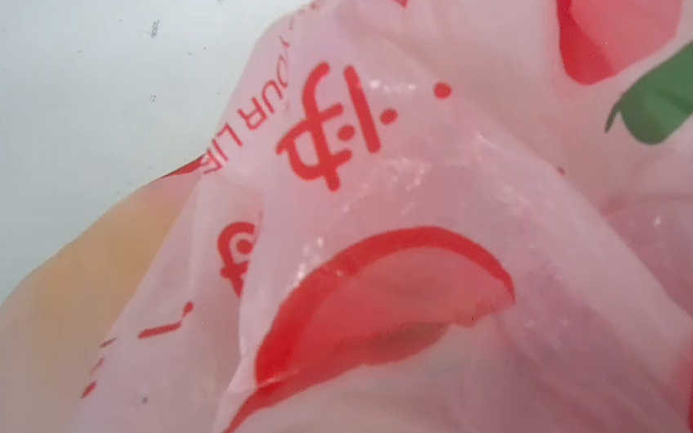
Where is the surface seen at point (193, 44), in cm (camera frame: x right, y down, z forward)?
(-6.8, -7.6, 31.1)

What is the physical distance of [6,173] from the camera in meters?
0.349

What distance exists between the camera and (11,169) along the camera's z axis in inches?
13.73

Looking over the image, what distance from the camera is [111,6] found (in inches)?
13.82

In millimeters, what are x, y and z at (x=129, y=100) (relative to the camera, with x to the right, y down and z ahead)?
(-100, -51, 321)

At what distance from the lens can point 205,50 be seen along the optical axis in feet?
1.005

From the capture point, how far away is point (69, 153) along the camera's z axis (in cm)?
33.1

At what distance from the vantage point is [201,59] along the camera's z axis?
305 millimetres

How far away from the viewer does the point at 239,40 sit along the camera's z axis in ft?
0.973

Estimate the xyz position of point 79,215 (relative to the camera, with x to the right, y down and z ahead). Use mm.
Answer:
(-121, 3, 313)

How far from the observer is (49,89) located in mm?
354

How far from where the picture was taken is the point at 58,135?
33.9cm
